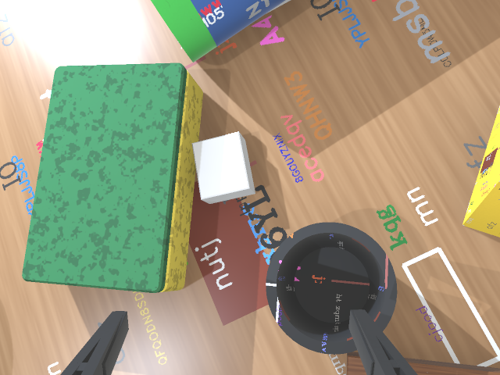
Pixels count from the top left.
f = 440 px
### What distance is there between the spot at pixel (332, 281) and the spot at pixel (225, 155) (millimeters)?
80 mm.

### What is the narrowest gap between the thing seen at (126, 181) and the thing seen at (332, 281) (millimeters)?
48 mm.

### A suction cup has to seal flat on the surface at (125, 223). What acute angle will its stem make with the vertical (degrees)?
0 deg.

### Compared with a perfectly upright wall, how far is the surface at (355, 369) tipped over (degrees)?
90 deg.

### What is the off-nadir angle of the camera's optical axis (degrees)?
16 deg.

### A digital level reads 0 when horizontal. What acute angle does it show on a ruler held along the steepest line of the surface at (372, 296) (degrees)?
75 deg.

